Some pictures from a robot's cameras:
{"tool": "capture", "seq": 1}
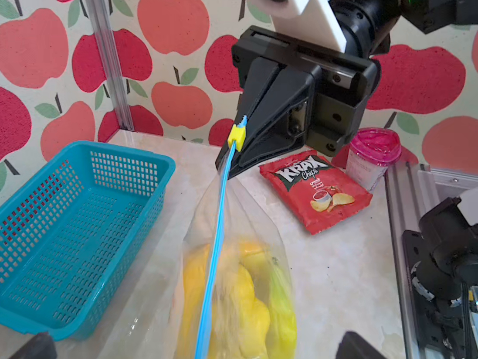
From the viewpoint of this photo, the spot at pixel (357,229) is 60.9 cm away.
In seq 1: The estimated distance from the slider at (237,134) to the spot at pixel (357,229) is 49.2 cm.
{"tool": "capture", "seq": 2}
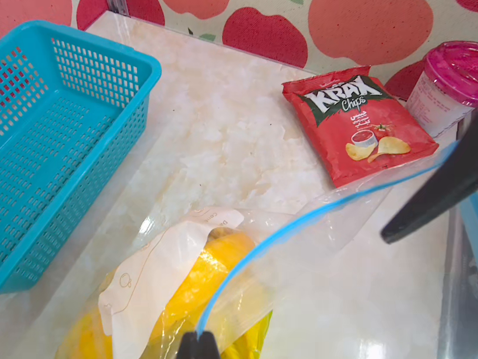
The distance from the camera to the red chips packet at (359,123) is 46.5 cm.
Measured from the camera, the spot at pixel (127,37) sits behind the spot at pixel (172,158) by 14.2 cm.
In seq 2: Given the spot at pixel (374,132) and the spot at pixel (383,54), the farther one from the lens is the spot at pixel (383,54).
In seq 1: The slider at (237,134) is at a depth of 18.8 cm.
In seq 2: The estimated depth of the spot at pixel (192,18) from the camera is 64.4 cm.
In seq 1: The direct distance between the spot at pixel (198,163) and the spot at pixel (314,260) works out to 34.8 cm.
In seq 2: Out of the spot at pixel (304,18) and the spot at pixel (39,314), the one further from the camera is the spot at pixel (304,18).
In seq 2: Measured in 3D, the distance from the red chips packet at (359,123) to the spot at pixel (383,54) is 17.3 cm.
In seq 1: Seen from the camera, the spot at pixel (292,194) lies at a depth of 62.4 cm.
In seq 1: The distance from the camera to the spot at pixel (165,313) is 46.3 cm.
